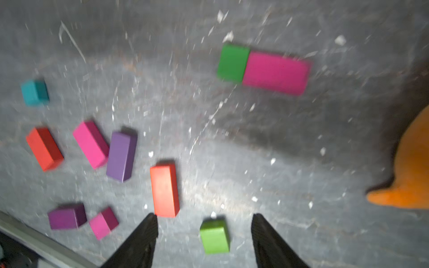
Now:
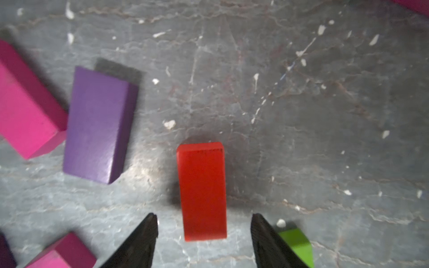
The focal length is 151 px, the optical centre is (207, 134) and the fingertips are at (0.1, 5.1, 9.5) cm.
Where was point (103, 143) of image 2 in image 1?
[121, 164]
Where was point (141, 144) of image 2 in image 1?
[139, 163]
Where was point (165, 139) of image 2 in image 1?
[149, 161]
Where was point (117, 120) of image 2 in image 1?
[126, 153]
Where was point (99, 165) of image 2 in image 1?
[119, 173]
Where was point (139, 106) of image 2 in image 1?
[137, 145]
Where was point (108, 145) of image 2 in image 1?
[123, 164]
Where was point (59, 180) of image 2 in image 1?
[105, 180]
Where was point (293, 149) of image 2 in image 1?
[214, 168]
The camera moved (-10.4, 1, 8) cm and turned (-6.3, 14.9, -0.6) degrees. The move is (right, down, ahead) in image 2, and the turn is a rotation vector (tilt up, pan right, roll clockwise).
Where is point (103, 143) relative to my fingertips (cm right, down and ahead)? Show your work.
In image 1: (121, 164)
Lens distortion: small
Without the rotation = (121, 164) rotated by (6.3, -14.9, 0.6) degrees = (60, 150)
Disparity in x = 60 - 103 = -43 px
Pixels from centre = 60 - 207 = -147 px
Depth = (focal length × move right - pixels from centre × move ahead) / disparity = (151 × (-10.4) - (-147) × 8) / (-43) = (-1570.4 - (-1176)) / (-43) = -394.4 / (-43) = 9.2 cm
Right of the camera = (x - centre x) × depth / focal length = (103 - 207) × 9.2 / 151 = -6.3 cm
Down from the camera = (y - centre y) × depth / focal length = (143 - 134) × 9.2 / 151 = 0.5 cm
Offset = (right, down, depth) - fingertips = (-6.3, 0.5, 9.2) - (0.1, 5.1, 9.5) = (-6.4, -4.6, -0.3) cm
Between the fingers? no
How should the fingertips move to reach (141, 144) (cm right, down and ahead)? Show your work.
In image 1: (139, 163)
Lens distortion: small
Without the rotation = (139, 163) rotated by (6.3, -14.9, 0.6) degrees = (86, 148)
Disparity in x = 86 - 141 = -55 px
Pixels from centre = 86 - 207 = -121 px
Depth = (focal length × move right - pixels from centre × move ahead) / disparity = (151 × (-10.4) - (-121) × 8) / (-55) = (-1570.4 - (-968)) / (-55) = -602.4 / (-55) = 11.0 cm
Right of the camera = (x - centre x) × depth / focal length = (141 - 207) × 11.0 / 151 = -4.8 cm
Down from the camera = (y - centre y) × depth / focal length = (144 - 134) × 11.0 / 151 = 0.7 cm
Offset = (right, down, depth) - fingertips = (-4.8, 0.7, 11.0) - (0.1, 5.1, 9.5) = (-4.9, -4.4, 1.5) cm
Between the fingers? no
